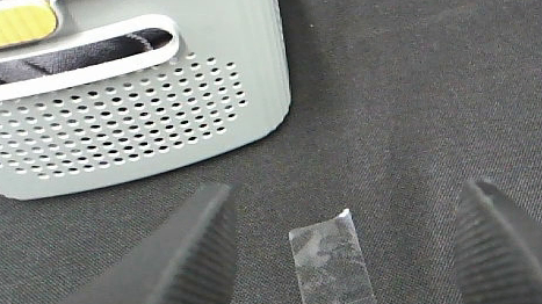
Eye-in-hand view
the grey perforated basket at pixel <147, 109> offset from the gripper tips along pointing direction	24 cm
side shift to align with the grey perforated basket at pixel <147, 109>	Left 12 cm
